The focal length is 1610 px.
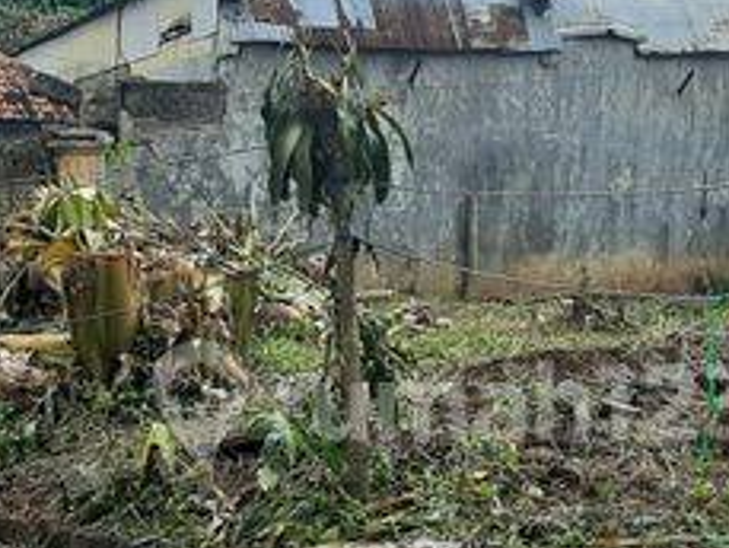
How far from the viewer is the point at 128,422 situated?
8.04 metres

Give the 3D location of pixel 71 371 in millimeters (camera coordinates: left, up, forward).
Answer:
(1588, -535, 8832)

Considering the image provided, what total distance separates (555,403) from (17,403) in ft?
9.66

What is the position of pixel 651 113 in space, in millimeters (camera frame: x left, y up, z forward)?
(-2948, 1643, 16542)

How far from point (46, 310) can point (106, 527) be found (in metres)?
4.58

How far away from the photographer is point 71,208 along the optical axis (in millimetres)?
10366

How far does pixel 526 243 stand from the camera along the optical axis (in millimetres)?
15977

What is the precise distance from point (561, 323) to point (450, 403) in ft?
14.2

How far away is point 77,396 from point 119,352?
329 millimetres

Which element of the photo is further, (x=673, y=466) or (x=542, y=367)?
(x=542, y=367)

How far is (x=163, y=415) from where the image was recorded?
7.83m

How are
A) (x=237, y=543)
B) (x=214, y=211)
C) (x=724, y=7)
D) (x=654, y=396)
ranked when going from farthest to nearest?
(x=724, y=7) → (x=214, y=211) → (x=654, y=396) → (x=237, y=543)

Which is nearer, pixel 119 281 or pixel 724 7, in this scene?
pixel 119 281

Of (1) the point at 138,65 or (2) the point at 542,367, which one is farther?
(1) the point at 138,65

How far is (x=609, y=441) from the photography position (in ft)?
23.5

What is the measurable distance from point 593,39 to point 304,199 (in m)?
10.4

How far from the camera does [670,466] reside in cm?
654

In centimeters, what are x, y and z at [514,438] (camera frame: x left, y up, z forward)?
(-66, -72, 703)

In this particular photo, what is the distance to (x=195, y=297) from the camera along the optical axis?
909 cm

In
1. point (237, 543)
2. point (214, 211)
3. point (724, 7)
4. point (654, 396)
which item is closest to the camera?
point (237, 543)

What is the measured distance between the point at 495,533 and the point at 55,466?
9.03ft

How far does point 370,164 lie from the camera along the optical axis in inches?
246

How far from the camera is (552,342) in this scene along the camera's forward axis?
10538mm
